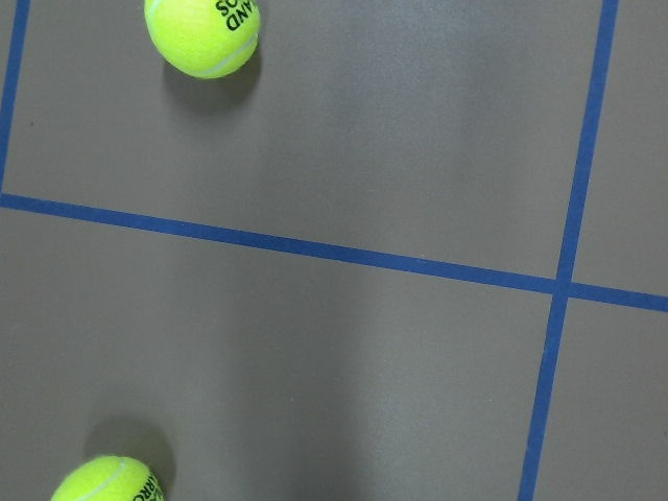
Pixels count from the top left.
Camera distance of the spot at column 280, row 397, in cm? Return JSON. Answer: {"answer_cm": 33.8}
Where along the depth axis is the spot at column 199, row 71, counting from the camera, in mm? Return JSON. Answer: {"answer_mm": 300}
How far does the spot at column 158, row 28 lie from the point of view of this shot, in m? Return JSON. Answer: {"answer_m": 0.283}
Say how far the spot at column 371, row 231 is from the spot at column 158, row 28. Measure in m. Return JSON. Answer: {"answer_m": 0.181}
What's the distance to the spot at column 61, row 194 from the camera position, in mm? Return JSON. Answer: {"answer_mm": 347}
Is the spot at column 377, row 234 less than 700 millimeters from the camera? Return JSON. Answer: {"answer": true}
